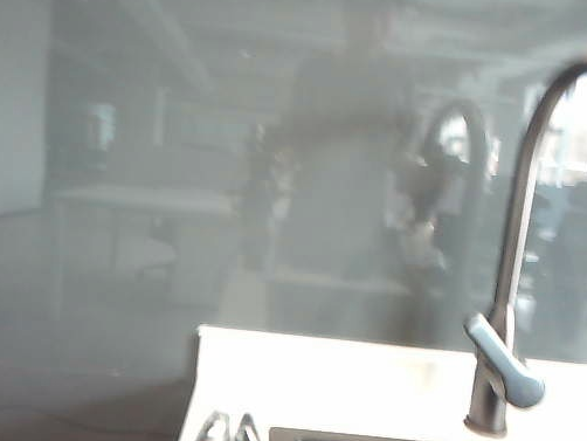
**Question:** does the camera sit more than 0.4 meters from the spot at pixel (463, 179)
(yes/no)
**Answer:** Yes

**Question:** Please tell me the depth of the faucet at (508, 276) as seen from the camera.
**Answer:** About 57.6 centimeters.

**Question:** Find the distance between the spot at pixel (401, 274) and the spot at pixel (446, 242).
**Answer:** roughly 6.6 centimeters

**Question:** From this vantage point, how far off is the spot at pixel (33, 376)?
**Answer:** About 64.5 centimeters.

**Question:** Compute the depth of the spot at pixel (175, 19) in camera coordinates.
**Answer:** It's roughly 60.2 centimeters from the lens.

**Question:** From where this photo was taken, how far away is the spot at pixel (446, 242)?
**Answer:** The spot at pixel (446, 242) sits about 65.3 centimeters away.

